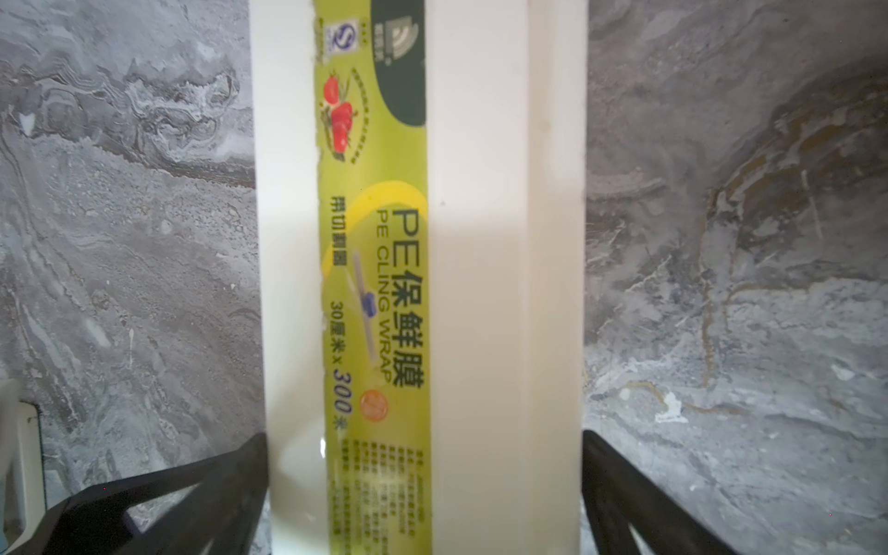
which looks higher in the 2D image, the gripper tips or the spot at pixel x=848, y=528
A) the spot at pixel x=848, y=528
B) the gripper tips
B)
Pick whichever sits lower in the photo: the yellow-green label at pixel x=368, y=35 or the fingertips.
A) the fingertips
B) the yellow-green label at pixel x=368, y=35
A)
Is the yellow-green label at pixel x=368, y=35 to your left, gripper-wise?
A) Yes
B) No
A)
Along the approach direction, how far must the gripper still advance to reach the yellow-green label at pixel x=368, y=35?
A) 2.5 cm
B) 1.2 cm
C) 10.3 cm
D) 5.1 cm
A)
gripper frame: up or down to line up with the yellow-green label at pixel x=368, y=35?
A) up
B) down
A)
